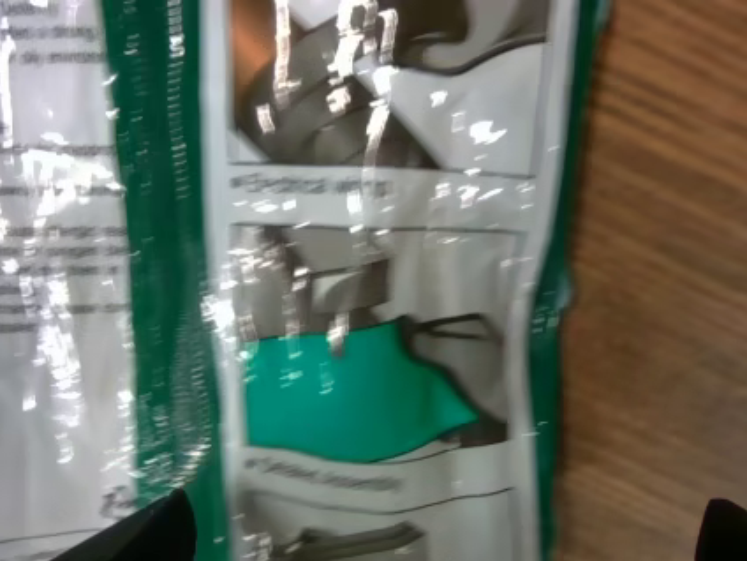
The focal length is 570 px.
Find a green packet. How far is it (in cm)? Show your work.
Pixel: (351, 140)
Endpoints: (133, 317), (559, 317)
Apparent span = 559 - 133 = 426 px
True span: about 8.3 cm
Depth = focal length * true span / apparent span = 570 * 8.3 / 426 = 11.1 cm
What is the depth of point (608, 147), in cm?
10.4
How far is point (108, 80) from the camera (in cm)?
10.3
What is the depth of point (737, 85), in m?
0.10
